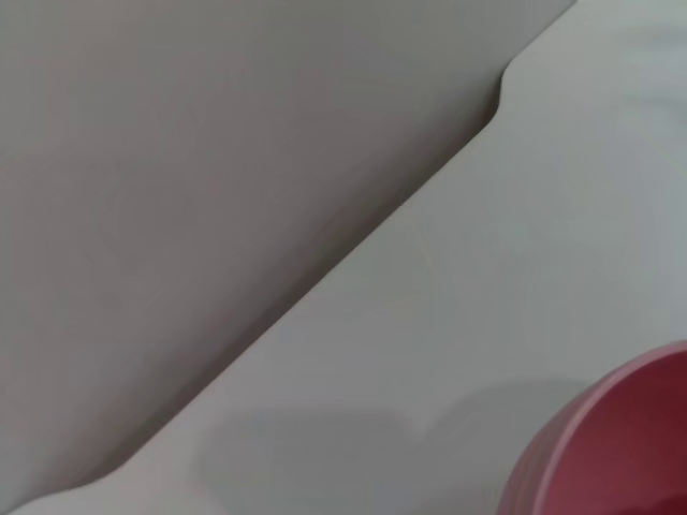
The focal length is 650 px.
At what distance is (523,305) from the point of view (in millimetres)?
339

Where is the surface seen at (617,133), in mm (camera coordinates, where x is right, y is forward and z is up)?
(169, 397, 76)

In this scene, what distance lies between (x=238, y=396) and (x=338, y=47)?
0.587 ft

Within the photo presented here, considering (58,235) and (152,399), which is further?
(152,399)

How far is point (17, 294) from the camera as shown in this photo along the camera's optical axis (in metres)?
0.252

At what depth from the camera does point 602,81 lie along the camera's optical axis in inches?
16.69

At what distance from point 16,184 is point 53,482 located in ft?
0.562

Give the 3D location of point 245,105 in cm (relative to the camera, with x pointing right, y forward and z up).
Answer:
(-4.0, 28.7, 6.8)

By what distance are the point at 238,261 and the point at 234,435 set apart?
0.288 feet

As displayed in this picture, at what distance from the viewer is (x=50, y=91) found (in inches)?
8.60

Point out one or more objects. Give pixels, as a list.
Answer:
- pink bowl (628,450)

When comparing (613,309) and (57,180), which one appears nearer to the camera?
(57,180)

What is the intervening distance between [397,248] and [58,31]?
21.4 centimetres

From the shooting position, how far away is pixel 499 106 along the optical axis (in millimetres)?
425

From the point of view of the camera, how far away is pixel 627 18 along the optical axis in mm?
456

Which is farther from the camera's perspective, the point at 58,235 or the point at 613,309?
the point at 613,309

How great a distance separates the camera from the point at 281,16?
276mm

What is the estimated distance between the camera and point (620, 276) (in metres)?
0.341
